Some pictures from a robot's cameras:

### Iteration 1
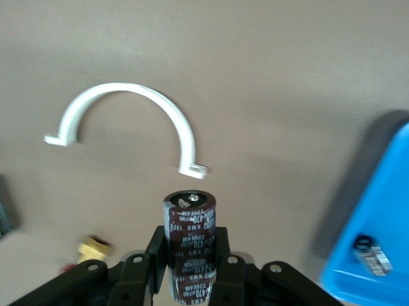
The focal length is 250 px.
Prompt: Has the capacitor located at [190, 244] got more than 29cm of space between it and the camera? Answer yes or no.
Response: No.

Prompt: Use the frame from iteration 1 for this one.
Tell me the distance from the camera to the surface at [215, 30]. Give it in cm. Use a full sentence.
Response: The distance from the camera to the surface at [215, 30] is 27.2cm.

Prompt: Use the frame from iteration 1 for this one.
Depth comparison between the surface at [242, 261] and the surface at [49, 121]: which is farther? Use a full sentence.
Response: Of the surface at [242, 261] and the surface at [49, 121], the one with the larger depth is the surface at [49, 121].


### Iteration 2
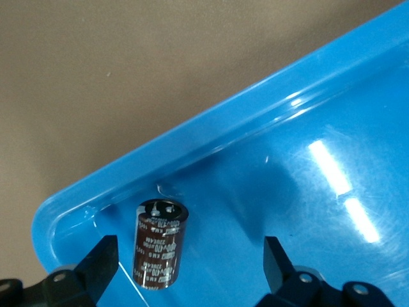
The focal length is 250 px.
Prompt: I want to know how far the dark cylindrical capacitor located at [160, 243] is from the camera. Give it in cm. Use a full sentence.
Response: Seen from the camera, the dark cylindrical capacitor located at [160, 243] lies at a depth of 13.6cm.


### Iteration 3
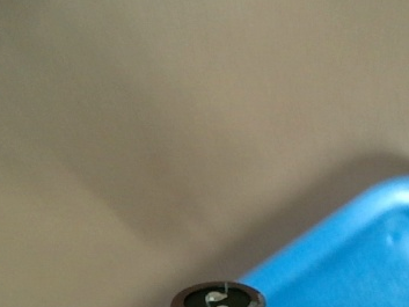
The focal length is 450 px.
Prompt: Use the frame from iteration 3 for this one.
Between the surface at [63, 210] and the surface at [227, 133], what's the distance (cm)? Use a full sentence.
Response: The 3D distance between the surface at [63, 210] and the surface at [227, 133] comes to 10.3cm.

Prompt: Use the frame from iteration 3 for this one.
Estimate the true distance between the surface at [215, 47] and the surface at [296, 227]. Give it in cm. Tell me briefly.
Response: Straight-line distance, the surface at [215, 47] to the surface at [296, 227]: 10.4cm.

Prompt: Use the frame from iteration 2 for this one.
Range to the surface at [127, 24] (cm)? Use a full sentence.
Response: The image puts the surface at [127, 24] at a depth of 13.7cm.

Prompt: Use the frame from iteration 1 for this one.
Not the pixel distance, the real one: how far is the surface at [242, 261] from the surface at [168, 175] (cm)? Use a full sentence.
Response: The real-world distance between the surface at [242, 261] and the surface at [168, 175] is approximately 22.4cm.

